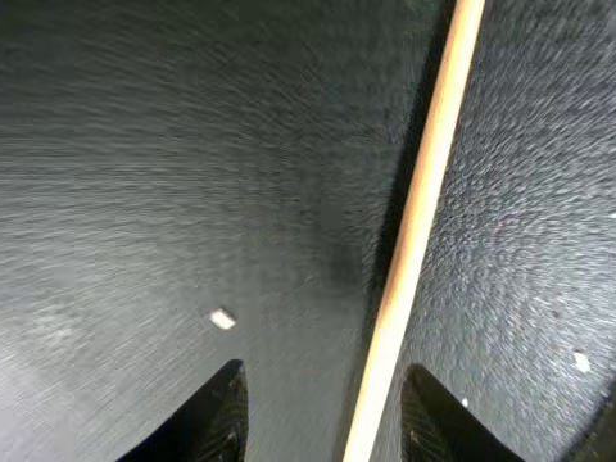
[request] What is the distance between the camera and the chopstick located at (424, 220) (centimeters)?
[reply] 9.8 cm
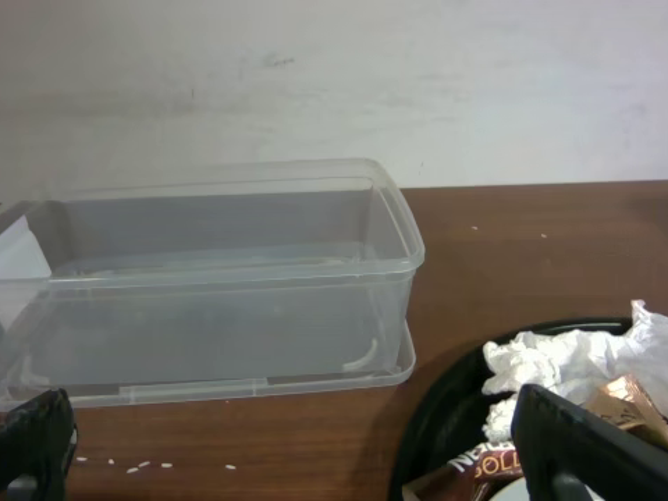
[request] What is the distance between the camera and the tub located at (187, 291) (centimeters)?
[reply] 26.3 cm
